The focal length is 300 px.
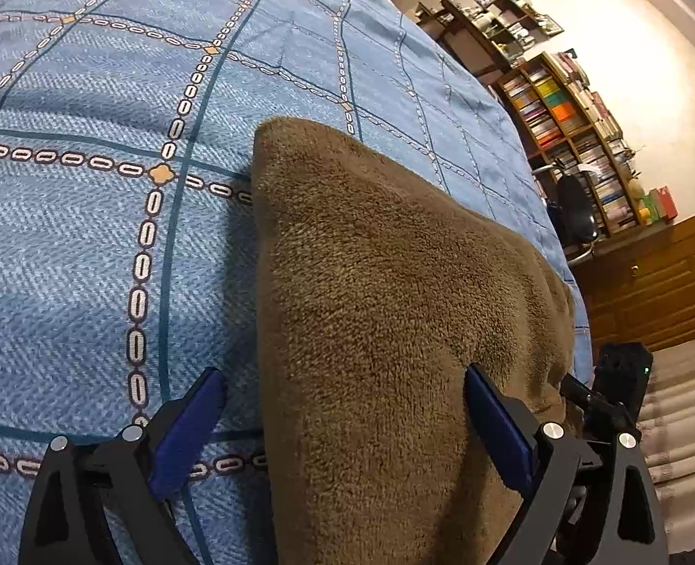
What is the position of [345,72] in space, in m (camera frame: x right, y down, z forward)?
(-0.002, -0.228, 0.271)

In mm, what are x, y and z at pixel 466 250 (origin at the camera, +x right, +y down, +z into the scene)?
(52, -14, 126)

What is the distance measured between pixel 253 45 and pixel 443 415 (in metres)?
0.292

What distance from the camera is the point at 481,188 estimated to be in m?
0.409

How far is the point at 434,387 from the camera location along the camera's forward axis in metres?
0.094

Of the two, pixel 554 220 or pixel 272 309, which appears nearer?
pixel 272 309

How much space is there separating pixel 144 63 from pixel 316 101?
0.468 ft

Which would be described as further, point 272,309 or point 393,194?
point 393,194

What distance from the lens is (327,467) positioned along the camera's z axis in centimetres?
7.1

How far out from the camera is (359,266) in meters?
0.096

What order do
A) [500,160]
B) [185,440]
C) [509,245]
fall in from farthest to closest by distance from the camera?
[500,160] > [509,245] > [185,440]

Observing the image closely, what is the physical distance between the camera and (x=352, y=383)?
8.2 centimetres

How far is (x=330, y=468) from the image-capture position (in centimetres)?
7.1

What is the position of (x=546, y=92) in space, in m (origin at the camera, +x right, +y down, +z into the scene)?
(1.662, -1.585, 1.728)

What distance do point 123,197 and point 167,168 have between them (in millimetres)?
27

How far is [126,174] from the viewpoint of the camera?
0.105 m

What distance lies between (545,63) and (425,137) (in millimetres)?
2658

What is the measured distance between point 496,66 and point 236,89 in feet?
9.120

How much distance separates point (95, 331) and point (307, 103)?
0.215 meters

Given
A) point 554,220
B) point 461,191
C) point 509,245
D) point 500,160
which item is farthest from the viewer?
point 554,220

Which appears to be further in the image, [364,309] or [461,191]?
[461,191]

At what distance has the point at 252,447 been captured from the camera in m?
0.101

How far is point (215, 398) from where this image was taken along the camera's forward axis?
9.4cm
